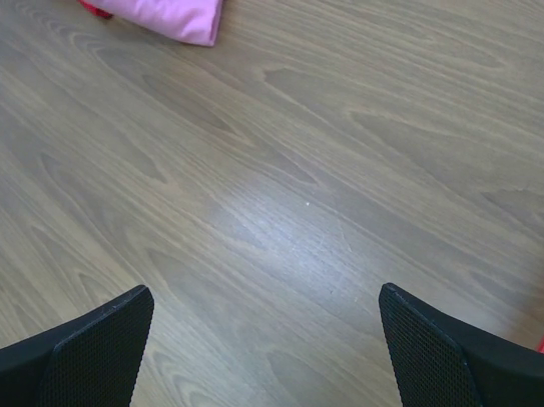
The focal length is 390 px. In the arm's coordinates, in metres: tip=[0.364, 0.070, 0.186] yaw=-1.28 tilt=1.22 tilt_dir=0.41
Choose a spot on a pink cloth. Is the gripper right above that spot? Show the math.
Pink cloth: pixel (186, 20)
Going straight down, the gripper lands at: (338, 335)
Gap right in the picture ~ -0.140 m
Gap up in the picture ~ 0.337 m
Picture right, in the arm's axes = (cos(yaw), sin(yaw)) = (cos(-1.28), sin(-1.28)) = (0.287, -0.958)
Picture up, in the arm's axes = (-sin(yaw), cos(yaw)) = (0.958, 0.287)
Move = gap right * picture right + gap up * picture up = -0.140 * (0.287, -0.958) + 0.337 * (0.958, 0.287) = (0.283, 0.231) m
New position = tip + move = (0.364, 0.070) + (0.283, 0.231) = (0.647, 0.301) m
Length of the move = sqrt(0.283**2 + 0.231**2) = 0.365 m
Lined up (within 0.02 m)? 0.365 >= 0.02, so no
